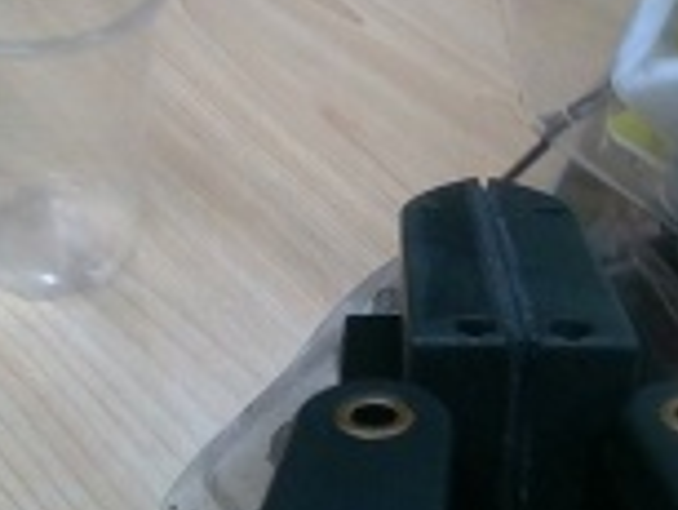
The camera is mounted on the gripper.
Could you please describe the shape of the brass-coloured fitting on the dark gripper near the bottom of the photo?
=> It is a round ring with a hole in the middle.
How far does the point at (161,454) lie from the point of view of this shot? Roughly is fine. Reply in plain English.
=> About 250 mm.
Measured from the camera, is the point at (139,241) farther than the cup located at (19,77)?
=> yes
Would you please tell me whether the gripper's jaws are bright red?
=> No, they are dark.
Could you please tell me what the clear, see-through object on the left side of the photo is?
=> A clear cup
